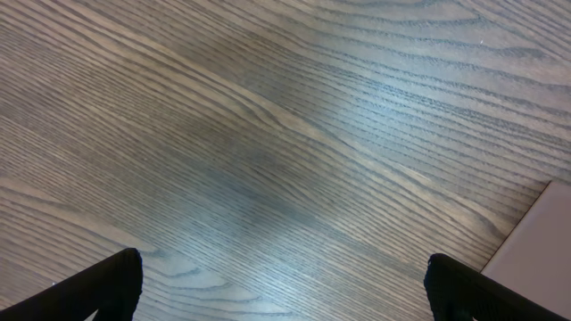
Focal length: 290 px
Check whether the distance from the camera to the point at (257, 269) exceeds 40 cm. (Y/N)
N
With the point at (434, 275) as zero, what's the depth of the point at (101, 53)? Answer in a sentence.
It's 13.9 cm farther away.
Who's closer to the camera, the point at (78, 282) or the point at (432, 300)? Answer in a sentence.
The point at (78, 282) is closer to the camera.
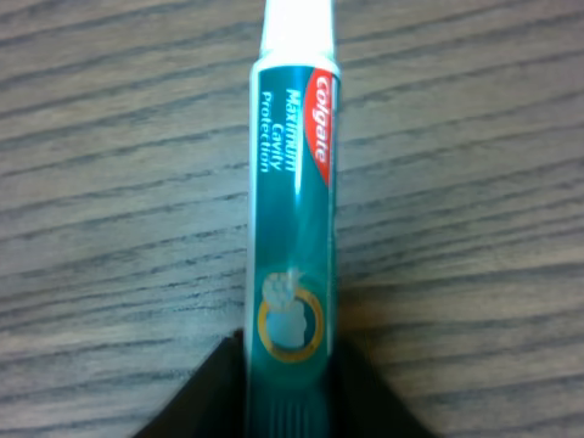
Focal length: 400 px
Check whether the distance from the camera to the point at (198, 38) exceeds 7.8 cm. (Y/N)
Y
With the point at (271, 219) as zero, what's the depth of the point at (560, 349)? Answer in a sentence.
It's 2.3 cm farther away.
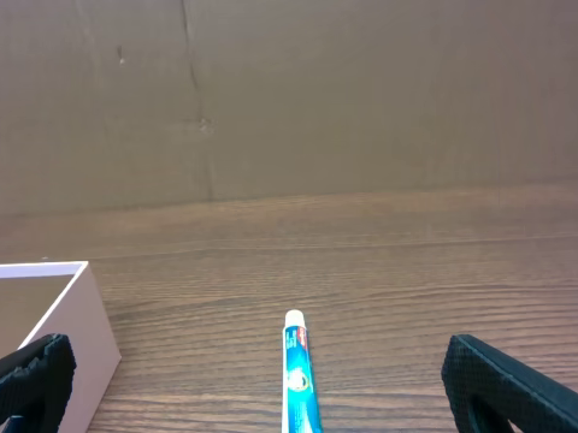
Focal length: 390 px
Check whether the distance from the camera to the point at (391, 31) exceeds 34 cm. (Y/N)
Y
With the point at (75, 255) as zero, what's the depth of the point at (68, 208)? Answer in a sentence.
It's 12.5 cm farther away.
